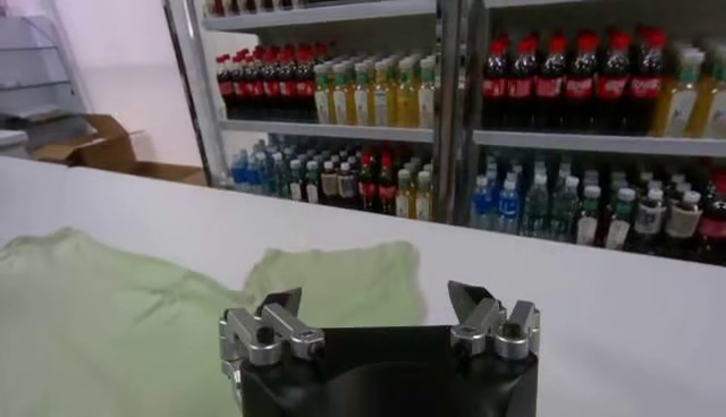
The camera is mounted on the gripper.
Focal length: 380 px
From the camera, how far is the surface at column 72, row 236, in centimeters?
about 51.0 cm
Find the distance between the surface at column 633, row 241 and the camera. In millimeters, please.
about 1041 mm
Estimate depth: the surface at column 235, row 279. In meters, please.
about 0.398 m
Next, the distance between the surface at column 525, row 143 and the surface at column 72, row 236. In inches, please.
about 40.5 in
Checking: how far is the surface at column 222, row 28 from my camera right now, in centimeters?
about 133.4 cm
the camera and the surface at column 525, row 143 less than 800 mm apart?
nope
